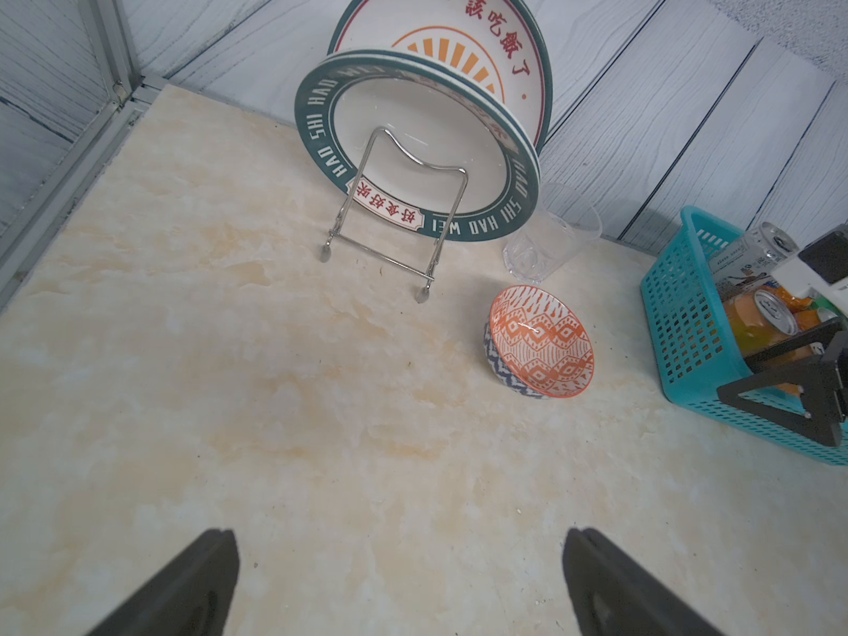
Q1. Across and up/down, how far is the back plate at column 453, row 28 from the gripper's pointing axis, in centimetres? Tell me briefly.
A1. The gripper should go 5.0 centimetres right and 16.2 centimetres up.

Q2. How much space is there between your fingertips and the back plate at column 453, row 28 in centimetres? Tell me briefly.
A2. It's 33.1 centimetres.

